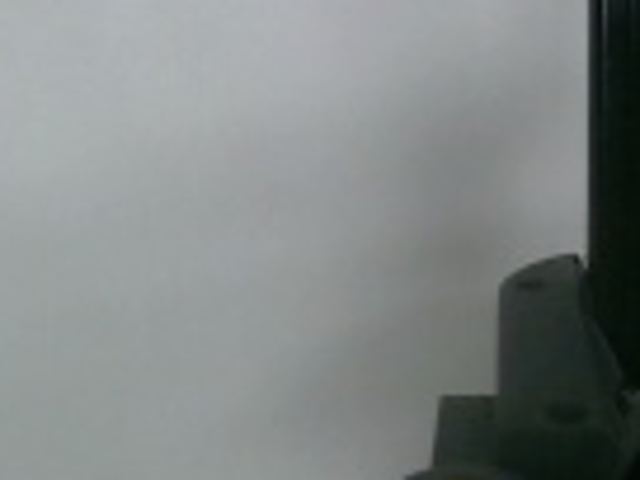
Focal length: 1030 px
Q1. What is the depth value of the white box lid near (223, 185)? Measure in millimeters. Number only.
A1. 178

Q2. What is the depth value of point (552, 143)? Measure in millimeters. Number only.
A2. 170

Q3. What is the depth value of point (463, 58)? Measure in millimeters. Number only.
A3. 169

Q4. What is the depth value of point (270, 435)? Measure in millimeters. Number only.
A4. 185

